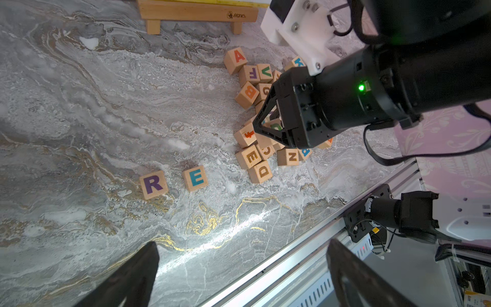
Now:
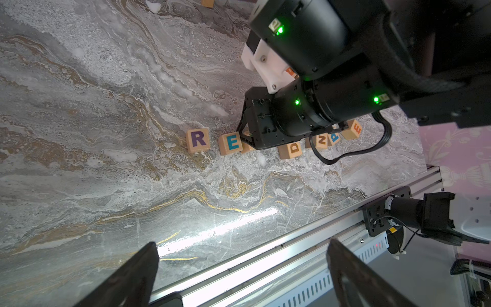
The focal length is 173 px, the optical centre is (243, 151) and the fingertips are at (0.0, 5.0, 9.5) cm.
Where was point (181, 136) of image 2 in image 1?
[136, 180]
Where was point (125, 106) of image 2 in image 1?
[66, 160]
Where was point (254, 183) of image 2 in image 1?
[225, 214]
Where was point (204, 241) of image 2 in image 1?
[175, 289]
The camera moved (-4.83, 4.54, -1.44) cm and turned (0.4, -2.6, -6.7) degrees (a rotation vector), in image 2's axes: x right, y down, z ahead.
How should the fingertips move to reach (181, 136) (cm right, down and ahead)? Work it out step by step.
Same point in image 1: (136, 180)
Lens distortion: small
With the camera's turn undone = (136, 180) rotated by (-0.4, 2.6, 6.7) degrees = (144, 169)
Parallax in x = 144 − 181 = -37 px
Pixels from centre = 144 − 243 = -99 px
Depth = (focal length × move right − pixels from centre × move ahead) / parallax = (173 × (-4.83) − (-99) × (-1.44)) / (-37) = (-835.59 − 142.56) / (-37) = -978.15 / (-37) = 26.4 cm
Right of the camera = (x − centre x) × depth / focal length = (181 − 243) × 26.4 / 173 = -9.5 cm
Down from the camera = (y − centre y) × depth / focal length = (136 − 151) × 26.4 / 173 = -2.3 cm
From the fingertips = (right, down, depth) − fingertips = (-9.5, -2.3, 26.4) − (0.0, 5.0, 9.5) = (-9.5, -7.3, 16.9) cm
Between the fingers? no
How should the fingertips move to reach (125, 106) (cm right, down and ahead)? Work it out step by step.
Same point in image 1: (66, 160)
Lens distortion: small
With the camera's turn undone = (66, 160) rotated by (-0.4, 2.6, 6.7) degrees = (81, 141)
Parallax in x = 81 − 125 = -44 px
Pixels from centre = 81 − 243 = -162 px
Depth = (focal length × move right − pixels from centre × move ahead) / parallax = (173 × (-4.83) − (-162) × (-1.44)) / (-44) = (-835.59 − 233.28) / (-44) = -1068.87 / (-44) = 24.3 cm
Right of the camera ≈ -16.7 cm
Down from the camera ≈ -5.9 cm
From the fingertips = (right, down, depth) − fingertips = (-16.7, -5.9, 24.3) − (0.0, 5.0, 9.5) = (-16.7, -10.9, 14.8) cm
Between the fingers? no
